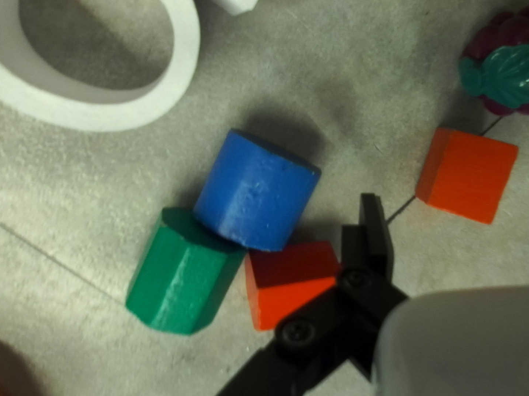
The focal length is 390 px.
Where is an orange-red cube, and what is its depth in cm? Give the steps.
Pixel: (468, 176)
Opposite edges: (426, 160), (504, 186)
Size in pixels = √((504 − 426)² + (186 − 160)²) = 82 px
Actual size ≈ 4.0 cm
Distance = focal length × actual size ÷ size in pixels = 390 × 4.0 ÷ 82 = 19.0 cm
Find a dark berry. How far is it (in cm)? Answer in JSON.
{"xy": [526, 58], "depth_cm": 16.3}
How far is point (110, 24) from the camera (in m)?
0.15
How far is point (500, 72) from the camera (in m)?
0.17
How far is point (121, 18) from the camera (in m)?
0.15
